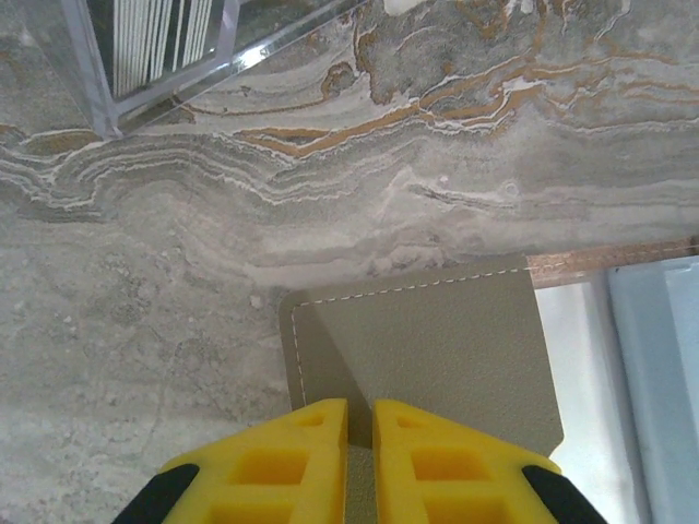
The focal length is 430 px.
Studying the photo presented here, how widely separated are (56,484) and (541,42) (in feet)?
0.508

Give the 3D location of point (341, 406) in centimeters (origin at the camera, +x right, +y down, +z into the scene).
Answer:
(-0.3, 2.8, 8.4)

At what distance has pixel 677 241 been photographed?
10.9cm

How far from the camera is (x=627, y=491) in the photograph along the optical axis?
0.101 m

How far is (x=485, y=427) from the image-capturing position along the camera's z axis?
9.5 cm

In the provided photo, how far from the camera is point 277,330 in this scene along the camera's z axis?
3.85 inches

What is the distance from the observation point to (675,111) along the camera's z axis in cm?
11.2

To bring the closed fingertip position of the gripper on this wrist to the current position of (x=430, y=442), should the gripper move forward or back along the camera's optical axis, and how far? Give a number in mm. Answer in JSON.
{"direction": "back", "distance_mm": 23}

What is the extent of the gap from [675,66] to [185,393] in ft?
0.489

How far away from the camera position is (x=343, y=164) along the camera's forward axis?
102 mm

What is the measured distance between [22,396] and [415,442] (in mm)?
85

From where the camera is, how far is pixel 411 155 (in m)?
0.104

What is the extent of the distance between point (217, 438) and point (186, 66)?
0.082m

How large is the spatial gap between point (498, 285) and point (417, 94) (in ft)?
0.166

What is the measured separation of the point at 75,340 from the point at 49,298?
0.011m

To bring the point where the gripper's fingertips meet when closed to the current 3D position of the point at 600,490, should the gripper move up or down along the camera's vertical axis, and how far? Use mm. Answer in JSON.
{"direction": "down", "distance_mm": 19}

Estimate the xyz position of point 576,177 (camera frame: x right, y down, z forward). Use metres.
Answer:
(0.056, -0.022, 0.108)

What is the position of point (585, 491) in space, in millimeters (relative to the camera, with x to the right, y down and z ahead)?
(55, 54, 100)

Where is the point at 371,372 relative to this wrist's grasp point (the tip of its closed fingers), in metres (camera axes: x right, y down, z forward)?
(0.003, -0.010, 0.003)

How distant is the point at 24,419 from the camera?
0.299 feet

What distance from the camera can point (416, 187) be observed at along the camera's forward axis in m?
0.104

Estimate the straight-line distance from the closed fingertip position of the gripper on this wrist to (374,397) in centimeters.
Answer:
0.6
